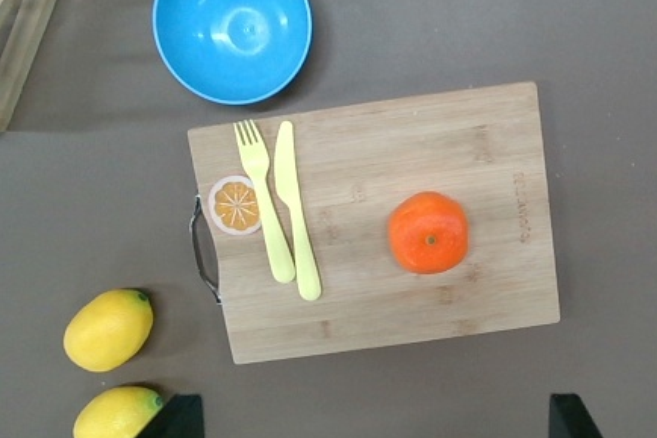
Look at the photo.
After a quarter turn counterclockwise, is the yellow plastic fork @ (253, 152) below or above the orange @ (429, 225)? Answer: Below.
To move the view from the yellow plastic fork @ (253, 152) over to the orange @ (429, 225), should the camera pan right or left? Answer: Right.
